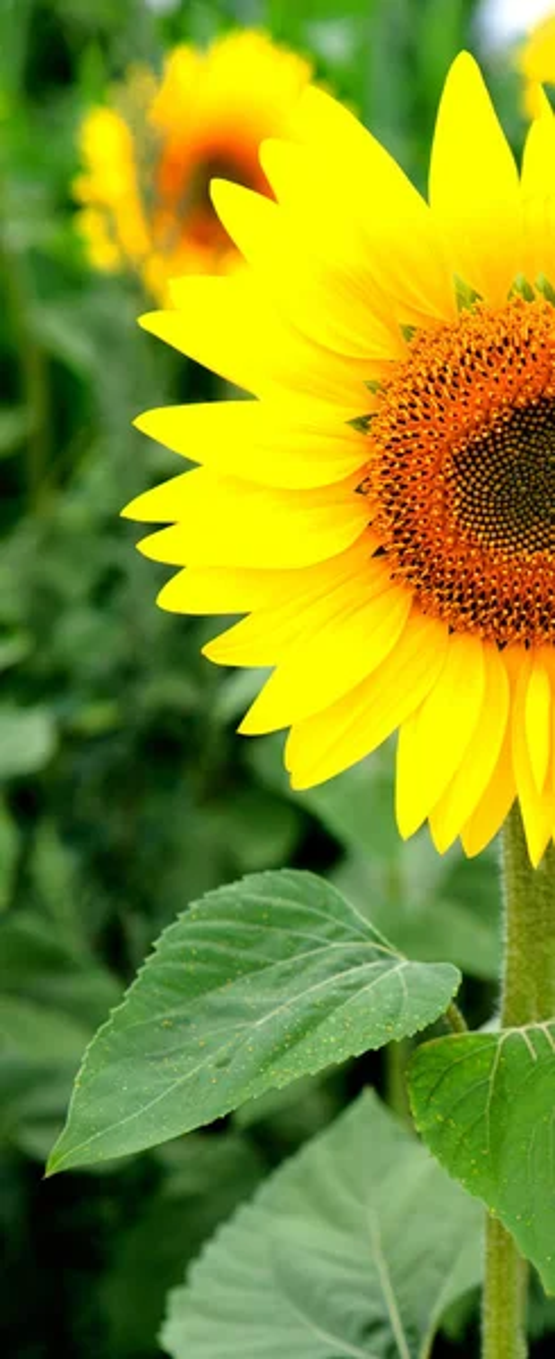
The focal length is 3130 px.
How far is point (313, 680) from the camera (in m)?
0.934
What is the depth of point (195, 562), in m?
0.923
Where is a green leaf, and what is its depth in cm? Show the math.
Location: (241, 1013)
Opposite edges: (50, 1158), (381, 936)
Size in the image = sqrt((381 - 50)^2 + (1158 - 936)^2) = 399 px
True size ≈ 11.4 cm
Distance from the camera = focal length * true size / size in the image = 3130 * 11.4 / 399 = 89.4 cm
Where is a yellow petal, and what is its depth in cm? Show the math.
Location: (476, 184)
Opposite edges: (458, 57), (494, 304)
Size in the image = sqrt((494 - 458)^2 + (304 - 57)^2) = 250 px
True size ≈ 7.2 cm
Distance from the camera = focal length * true size / size in the image = 3130 * 7.2 / 250 = 90.1 cm
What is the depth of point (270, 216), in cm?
91.7
